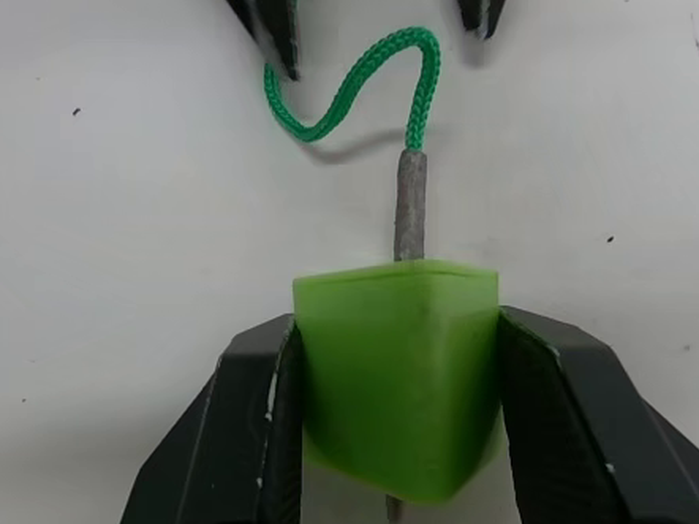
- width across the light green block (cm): 3
